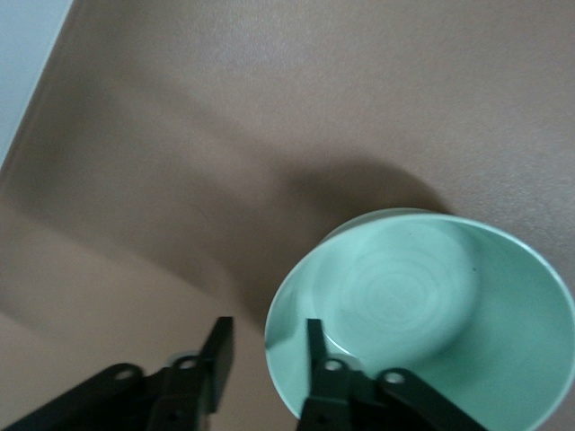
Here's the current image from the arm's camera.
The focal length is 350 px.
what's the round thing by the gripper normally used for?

holding food

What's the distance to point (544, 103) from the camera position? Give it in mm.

140 mm.

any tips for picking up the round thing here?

grip it gently by the rim

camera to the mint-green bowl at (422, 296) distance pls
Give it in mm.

173 mm.

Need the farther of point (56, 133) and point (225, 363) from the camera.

Point (56, 133).

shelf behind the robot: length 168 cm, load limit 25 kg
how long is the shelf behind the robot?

the shelf behind the robot is 168 cm long.

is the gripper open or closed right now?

open

